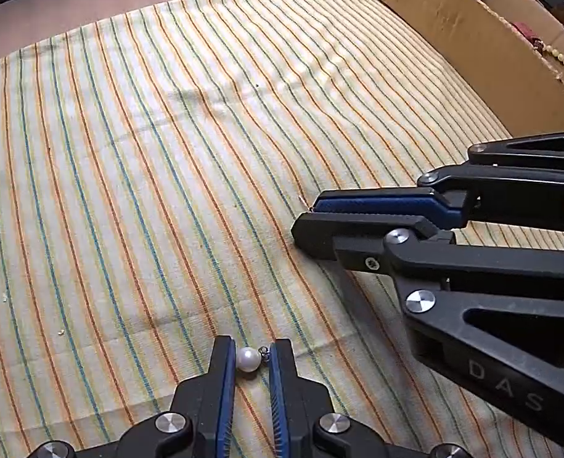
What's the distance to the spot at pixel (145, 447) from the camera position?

It's roughly 2.4 in from the lens.

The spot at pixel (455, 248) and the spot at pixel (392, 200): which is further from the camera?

I'd go with the spot at pixel (392, 200).

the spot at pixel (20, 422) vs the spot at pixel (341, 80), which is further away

It's the spot at pixel (341, 80).

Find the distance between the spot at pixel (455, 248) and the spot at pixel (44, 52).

Somewhere around 8.7 in.

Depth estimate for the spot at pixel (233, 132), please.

Around 6.5 in.

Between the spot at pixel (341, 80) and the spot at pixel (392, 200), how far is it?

That's roughly 4.2 in.

